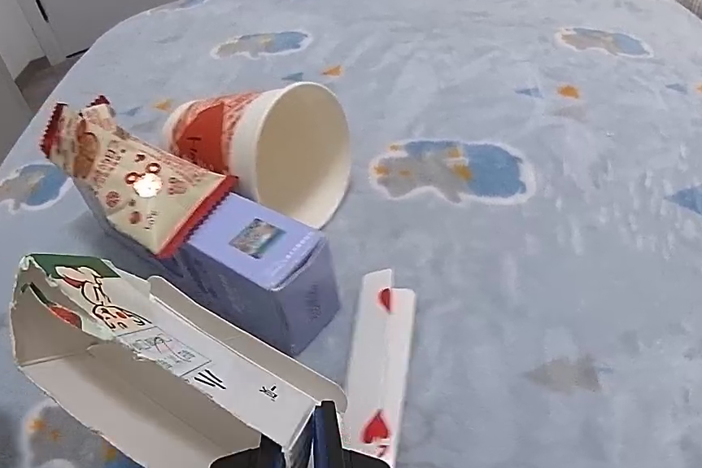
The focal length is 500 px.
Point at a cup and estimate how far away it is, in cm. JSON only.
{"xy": [290, 147], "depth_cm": 21.5}
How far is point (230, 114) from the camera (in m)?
0.210
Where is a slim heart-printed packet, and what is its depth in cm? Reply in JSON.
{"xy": [379, 364], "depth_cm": 18.0}
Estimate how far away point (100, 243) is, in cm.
27.1
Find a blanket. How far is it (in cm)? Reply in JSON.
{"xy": [583, 275], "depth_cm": 19.6}
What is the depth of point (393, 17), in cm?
39.1
